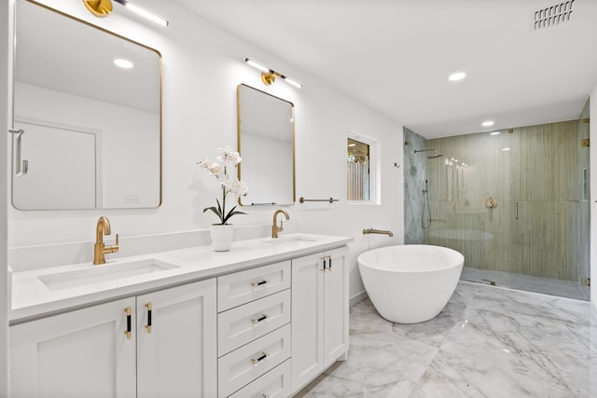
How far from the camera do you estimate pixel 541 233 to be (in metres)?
3.97

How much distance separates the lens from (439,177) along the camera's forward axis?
4684 mm

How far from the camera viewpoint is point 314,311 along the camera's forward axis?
178 centimetres

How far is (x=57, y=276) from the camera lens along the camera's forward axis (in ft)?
3.71

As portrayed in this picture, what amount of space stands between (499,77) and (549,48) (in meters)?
0.52

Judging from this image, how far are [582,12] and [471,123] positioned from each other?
2.44 metres

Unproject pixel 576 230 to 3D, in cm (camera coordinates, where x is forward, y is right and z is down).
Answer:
(362, 350, 40)

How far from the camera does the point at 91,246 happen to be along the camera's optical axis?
1338 mm

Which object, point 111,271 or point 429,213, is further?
point 429,213

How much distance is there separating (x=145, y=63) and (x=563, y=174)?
491 centimetres

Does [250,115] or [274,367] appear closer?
[274,367]

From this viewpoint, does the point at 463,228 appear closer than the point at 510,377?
No

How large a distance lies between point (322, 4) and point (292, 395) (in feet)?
7.60

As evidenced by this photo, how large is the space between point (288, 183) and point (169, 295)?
147cm

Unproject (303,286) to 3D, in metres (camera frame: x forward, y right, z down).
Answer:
(1.70, 0.03, 0.52)

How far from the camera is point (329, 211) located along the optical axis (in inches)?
112

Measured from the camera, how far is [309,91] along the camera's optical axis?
2.66m

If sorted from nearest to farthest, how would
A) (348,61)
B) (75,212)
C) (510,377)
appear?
(75,212) → (510,377) → (348,61)

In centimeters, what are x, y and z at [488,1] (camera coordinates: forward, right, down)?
(169, 111, -116)

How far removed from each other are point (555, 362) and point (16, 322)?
306cm

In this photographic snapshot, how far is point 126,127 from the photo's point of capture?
1.49m

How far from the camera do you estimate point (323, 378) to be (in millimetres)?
1904

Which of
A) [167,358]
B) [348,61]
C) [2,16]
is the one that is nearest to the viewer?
[2,16]
